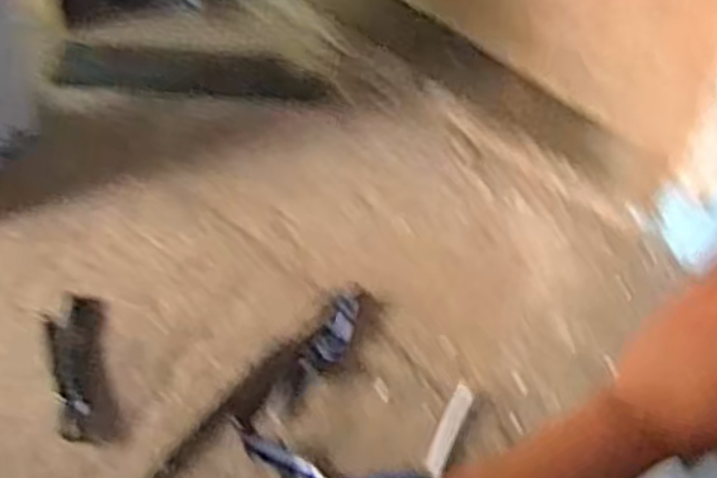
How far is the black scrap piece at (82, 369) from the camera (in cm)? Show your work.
Opposite edges: (70, 295), (92, 445)
Real size ≈ 17.6 cm
Size in the image = sqrt((92 - 70)^2 + (445 - 295)^2) = 152 px
Focal length ≈ 860 px
Distance = focal length * real size / size in the image = 860 * 17.6 / 152 = 99.6 cm
